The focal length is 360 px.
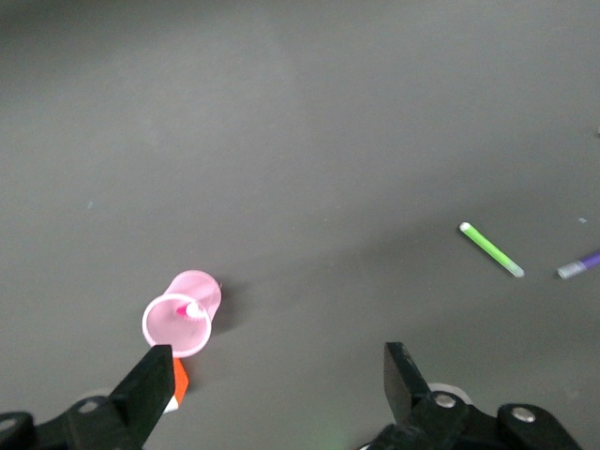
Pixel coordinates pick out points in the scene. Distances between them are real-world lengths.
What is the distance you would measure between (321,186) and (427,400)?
446mm

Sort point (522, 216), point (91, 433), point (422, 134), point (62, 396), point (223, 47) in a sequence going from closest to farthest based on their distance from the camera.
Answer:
point (91, 433), point (223, 47), point (422, 134), point (522, 216), point (62, 396)

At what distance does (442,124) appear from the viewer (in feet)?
1.706

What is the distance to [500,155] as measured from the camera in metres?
0.533

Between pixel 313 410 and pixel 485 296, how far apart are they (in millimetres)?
348

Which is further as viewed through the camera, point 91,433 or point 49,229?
point 49,229

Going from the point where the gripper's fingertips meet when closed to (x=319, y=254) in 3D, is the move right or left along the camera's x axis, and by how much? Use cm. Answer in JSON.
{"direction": "right", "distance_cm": 3.5}

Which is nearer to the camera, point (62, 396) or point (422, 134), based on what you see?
point (422, 134)

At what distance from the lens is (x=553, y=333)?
606 millimetres

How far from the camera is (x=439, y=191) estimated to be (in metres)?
0.544

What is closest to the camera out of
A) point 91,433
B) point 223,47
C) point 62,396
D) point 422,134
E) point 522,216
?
point 91,433

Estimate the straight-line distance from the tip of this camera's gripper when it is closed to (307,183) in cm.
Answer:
39.3

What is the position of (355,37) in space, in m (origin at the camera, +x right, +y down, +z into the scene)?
(0.072, -0.260, 0.489)

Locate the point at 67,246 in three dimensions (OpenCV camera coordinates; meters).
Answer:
(-0.356, 0.026, 0.546)

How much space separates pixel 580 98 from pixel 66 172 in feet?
2.453

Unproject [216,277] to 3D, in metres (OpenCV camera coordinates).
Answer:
(-0.135, 0.076, 0.566)

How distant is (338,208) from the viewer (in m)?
0.546

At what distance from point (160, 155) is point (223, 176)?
0.094 m

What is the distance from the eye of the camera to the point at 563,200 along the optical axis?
0.551 metres

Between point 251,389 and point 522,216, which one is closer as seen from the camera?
point 522,216

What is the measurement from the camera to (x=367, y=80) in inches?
19.79

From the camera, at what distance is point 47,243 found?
1.785 ft

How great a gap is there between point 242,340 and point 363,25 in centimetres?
50.3

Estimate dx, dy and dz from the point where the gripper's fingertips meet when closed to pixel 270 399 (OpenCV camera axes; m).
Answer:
(-0.045, 0.231, 0.458)

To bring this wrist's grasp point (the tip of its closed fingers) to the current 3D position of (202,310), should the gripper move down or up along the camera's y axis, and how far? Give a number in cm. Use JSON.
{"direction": "down", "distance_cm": 4.5}

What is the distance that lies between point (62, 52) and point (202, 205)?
0.273m

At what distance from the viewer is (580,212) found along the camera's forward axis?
1.826ft
